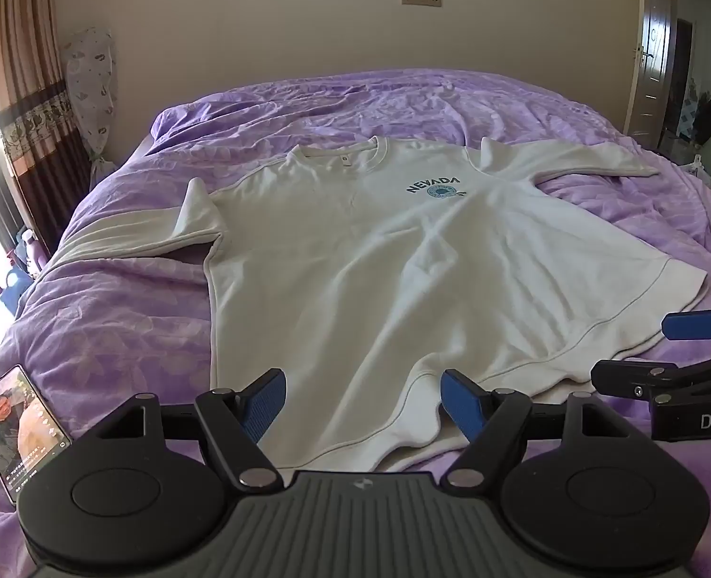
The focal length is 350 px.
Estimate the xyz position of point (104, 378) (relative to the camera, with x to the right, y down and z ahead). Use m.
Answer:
(-0.206, 0.073, 0.230)

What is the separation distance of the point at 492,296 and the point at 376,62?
1.980 metres

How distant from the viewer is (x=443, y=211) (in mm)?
456

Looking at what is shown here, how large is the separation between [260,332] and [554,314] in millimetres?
283

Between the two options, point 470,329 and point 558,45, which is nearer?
point 470,329

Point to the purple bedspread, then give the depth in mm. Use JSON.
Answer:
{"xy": [124, 316], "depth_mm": 284}

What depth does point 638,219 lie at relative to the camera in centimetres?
35.0

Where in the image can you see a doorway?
(670, 59)

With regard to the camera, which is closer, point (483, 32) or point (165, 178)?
point (165, 178)

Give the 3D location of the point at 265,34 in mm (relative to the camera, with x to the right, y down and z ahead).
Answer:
(-514, -1419, 1558)

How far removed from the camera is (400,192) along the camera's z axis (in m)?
0.543

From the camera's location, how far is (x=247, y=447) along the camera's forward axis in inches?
2.75

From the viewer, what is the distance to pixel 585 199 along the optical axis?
0.437 meters

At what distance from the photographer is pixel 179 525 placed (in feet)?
0.145

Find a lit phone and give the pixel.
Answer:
[19,430]

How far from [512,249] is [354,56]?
6.160 ft

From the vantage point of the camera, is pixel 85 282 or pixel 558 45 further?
pixel 558 45

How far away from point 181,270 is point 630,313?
47.4 cm

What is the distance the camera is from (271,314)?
0.329m

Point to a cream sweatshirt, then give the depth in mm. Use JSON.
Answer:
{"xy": [361, 258], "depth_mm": 383}

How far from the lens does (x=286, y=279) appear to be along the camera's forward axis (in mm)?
365
